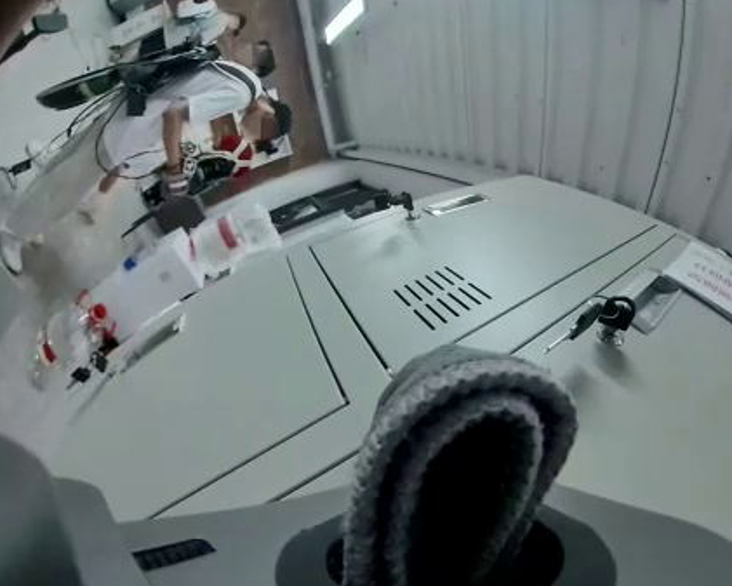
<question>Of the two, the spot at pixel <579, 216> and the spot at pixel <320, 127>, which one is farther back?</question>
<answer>spot at pixel <320, 127></answer>
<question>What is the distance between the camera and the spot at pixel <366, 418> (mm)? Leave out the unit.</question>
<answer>141</answer>
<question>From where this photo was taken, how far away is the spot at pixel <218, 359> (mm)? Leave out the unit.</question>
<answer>232</answer>
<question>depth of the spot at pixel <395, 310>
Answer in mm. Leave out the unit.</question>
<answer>212</answer>
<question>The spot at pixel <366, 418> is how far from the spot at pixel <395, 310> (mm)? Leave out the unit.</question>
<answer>94</answer>
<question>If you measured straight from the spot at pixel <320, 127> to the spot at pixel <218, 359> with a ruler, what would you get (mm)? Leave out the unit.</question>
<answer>5216</answer>
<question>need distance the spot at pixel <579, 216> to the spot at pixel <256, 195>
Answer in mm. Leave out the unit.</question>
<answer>4621</answer>
